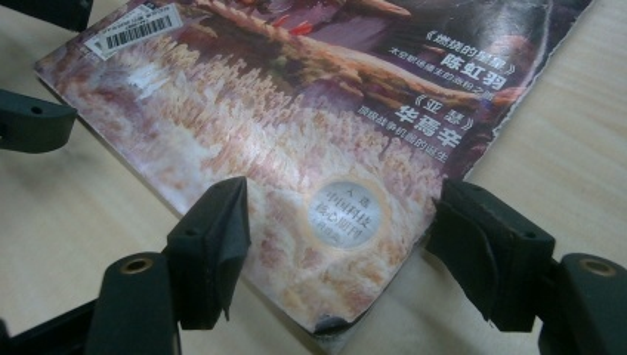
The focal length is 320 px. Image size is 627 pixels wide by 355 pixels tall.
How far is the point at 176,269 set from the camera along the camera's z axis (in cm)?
6.4

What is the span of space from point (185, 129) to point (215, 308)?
0.071m

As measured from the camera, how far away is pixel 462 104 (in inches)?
4.33

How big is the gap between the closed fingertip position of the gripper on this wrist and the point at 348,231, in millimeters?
24

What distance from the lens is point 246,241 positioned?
85 millimetres

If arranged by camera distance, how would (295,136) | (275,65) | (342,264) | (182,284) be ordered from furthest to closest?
1. (275,65)
2. (295,136)
3. (342,264)
4. (182,284)

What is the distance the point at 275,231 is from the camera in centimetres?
9.2

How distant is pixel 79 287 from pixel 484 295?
0.391 ft

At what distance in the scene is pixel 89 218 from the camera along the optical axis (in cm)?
11.5

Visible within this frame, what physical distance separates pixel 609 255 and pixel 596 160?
35mm

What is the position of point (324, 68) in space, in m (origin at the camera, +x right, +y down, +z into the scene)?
(0.005, -0.042, 0.125)

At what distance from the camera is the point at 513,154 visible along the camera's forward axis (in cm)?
11.8

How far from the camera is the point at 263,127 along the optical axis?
0.365 ft

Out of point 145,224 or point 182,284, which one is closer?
point 182,284

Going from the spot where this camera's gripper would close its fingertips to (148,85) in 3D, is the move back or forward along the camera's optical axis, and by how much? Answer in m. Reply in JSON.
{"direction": "forward", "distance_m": 0.022}

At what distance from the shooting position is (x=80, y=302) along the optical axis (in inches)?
4.01

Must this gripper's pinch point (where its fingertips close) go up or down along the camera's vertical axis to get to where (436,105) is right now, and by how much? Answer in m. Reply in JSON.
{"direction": "up", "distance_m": 0.031}

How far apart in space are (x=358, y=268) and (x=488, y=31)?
113 millimetres

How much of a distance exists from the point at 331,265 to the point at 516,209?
7.0 cm

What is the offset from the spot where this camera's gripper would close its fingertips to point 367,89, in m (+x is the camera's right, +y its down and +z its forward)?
(0.011, -0.038, 0.004)

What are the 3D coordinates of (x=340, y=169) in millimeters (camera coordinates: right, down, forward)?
(9, -2, 99)

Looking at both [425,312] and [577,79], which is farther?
[577,79]

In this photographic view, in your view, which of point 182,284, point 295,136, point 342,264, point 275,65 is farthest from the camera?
point 275,65

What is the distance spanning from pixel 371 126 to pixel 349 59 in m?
0.037

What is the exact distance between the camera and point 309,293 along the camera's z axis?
8.4 centimetres

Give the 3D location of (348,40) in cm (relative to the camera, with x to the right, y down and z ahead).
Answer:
(1.5, -5.7, 13.4)
